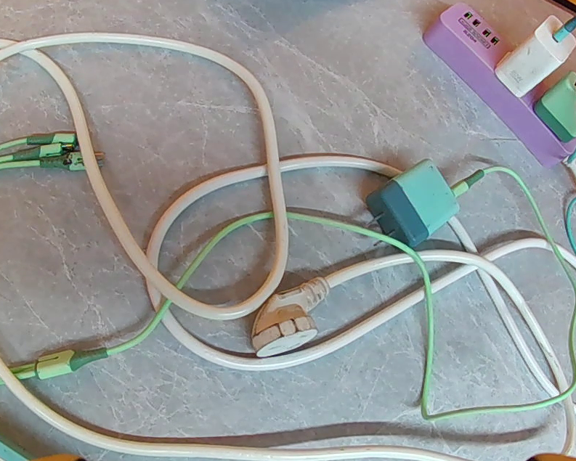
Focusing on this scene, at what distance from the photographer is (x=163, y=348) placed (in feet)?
0.831

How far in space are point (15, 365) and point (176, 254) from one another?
113 mm

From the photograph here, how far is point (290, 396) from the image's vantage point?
26.4 centimetres

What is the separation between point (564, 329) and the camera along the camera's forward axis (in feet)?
1.083

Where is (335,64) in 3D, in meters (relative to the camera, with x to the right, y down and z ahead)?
(0.035, -0.122, 0.344)

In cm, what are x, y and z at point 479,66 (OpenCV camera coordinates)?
(15.3, -13.2, 35.2)

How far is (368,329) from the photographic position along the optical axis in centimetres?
28.4

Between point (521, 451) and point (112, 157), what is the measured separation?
336mm

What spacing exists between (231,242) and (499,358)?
0.649ft

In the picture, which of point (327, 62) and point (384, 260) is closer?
point (384, 260)

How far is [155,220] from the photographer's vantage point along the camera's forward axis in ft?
0.898

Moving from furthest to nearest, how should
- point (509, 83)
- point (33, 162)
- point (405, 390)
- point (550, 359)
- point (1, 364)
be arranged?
1. point (509, 83)
2. point (550, 359)
3. point (405, 390)
4. point (33, 162)
5. point (1, 364)

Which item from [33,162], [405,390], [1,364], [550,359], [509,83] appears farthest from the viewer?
[509,83]

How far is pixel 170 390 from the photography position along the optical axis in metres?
0.247

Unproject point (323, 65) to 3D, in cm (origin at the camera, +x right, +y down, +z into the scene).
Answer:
(2.6, -12.0, 34.0)

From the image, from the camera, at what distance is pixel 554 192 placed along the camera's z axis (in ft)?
1.215

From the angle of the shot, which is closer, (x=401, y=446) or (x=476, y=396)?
(x=401, y=446)

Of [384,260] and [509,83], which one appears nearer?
[384,260]

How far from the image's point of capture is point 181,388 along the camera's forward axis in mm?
249

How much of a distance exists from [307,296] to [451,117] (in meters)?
0.194

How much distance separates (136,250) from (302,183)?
11.3cm

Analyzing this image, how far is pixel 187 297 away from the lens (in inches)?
9.74

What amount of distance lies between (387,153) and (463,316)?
0.401 ft
